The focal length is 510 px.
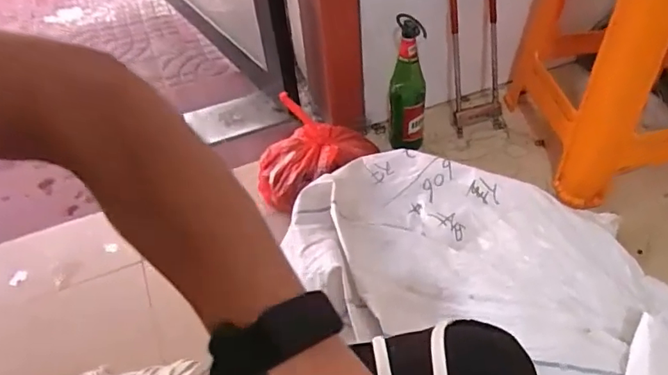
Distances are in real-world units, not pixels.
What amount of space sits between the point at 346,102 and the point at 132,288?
694mm

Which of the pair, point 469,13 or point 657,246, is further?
point 469,13

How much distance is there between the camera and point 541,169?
3.180 feet

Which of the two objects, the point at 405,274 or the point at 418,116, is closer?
the point at 405,274

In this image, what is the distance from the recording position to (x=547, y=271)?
27.76 inches

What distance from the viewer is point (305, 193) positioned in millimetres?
799

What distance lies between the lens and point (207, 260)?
242mm

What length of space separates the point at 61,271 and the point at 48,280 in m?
0.021

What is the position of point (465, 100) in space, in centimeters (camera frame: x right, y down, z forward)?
(30.2, -19.7, 111.3)

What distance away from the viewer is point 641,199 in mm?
882

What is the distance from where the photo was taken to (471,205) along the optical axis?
0.798 metres

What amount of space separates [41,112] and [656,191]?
0.980 meters

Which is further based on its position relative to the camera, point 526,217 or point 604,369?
point 526,217

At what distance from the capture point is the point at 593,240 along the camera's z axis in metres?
0.730

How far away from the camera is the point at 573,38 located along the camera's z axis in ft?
3.461

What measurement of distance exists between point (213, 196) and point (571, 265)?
0.619m

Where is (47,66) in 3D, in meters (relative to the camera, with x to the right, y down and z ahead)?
(-0.117, -0.052, 0.235)

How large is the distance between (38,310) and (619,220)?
963 millimetres

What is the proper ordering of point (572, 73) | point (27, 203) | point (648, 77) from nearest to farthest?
1. point (648, 77)
2. point (27, 203)
3. point (572, 73)

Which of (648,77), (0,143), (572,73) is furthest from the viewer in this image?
(572,73)

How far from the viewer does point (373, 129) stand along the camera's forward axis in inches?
42.61

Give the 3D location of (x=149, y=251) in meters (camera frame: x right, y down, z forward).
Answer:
(-0.080, 0.028, 0.249)

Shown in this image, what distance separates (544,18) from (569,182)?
390 mm
